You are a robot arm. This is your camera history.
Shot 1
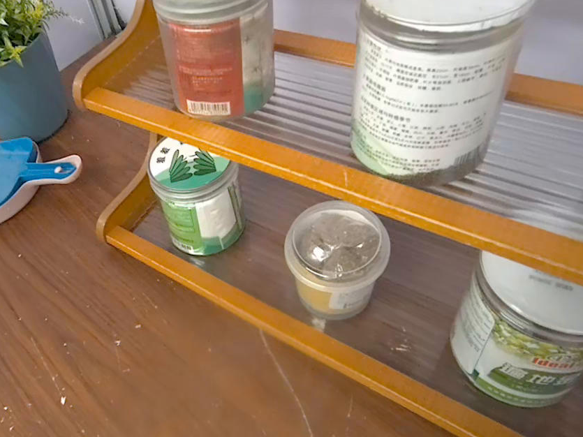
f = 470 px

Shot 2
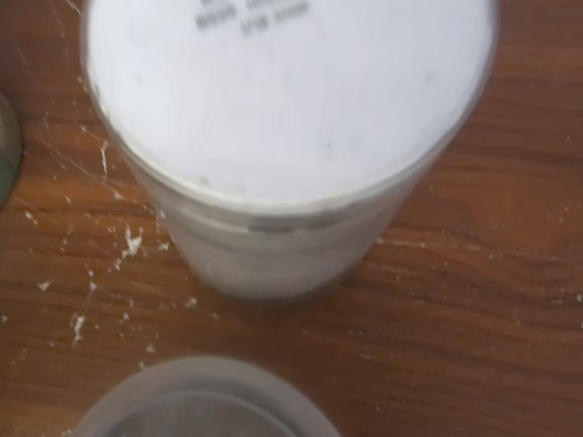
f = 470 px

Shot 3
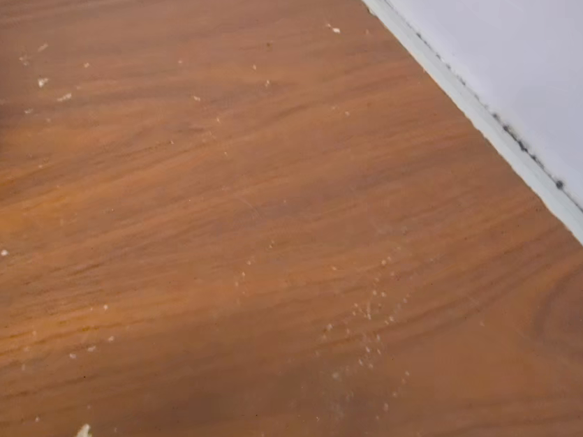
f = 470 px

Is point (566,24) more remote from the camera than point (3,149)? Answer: yep
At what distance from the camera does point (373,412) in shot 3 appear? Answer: 7.2 inches
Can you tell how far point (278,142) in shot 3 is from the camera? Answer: 10.6 inches
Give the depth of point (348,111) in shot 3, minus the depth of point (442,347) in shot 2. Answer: 4.1 inches
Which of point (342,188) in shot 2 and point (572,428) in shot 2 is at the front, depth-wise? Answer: point (342,188) in shot 2
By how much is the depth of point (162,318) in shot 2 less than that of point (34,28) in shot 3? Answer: 5.0 inches
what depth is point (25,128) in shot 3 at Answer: 9.7 inches
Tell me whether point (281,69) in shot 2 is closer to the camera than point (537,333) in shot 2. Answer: yep
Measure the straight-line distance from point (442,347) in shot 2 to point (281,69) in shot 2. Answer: 5.0 inches
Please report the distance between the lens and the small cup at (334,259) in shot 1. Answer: 15.4 inches
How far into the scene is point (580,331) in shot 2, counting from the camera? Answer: 7.8 inches
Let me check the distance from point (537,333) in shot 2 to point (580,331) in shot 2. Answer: 0.6 inches
